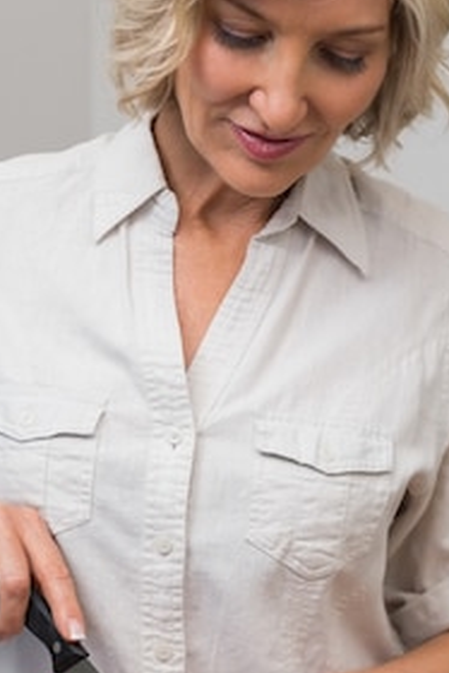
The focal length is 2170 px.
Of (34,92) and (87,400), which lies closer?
(87,400)

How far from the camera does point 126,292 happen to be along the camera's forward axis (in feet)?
5.84

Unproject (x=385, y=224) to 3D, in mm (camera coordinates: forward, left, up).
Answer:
(1855, -136, 94)

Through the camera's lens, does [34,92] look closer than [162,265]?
No

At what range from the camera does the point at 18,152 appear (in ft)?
12.1

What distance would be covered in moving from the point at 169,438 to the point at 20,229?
0.23 metres

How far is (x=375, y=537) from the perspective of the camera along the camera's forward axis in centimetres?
177

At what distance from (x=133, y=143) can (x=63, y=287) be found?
138mm

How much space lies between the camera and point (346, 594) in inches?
70.0

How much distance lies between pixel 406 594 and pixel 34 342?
0.38m

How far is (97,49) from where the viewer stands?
3.90 m

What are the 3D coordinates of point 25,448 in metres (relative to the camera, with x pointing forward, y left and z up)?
(1.74, 0.16, -0.09)

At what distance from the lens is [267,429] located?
1740 millimetres

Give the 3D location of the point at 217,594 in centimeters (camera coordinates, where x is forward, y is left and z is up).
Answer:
(174, 1, -21)

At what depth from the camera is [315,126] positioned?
5.47ft

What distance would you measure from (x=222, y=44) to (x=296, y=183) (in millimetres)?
213

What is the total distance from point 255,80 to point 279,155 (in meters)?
0.07

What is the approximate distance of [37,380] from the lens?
176cm

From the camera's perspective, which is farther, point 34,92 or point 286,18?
point 34,92

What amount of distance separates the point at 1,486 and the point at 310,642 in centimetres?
28

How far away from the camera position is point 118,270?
1787 millimetres
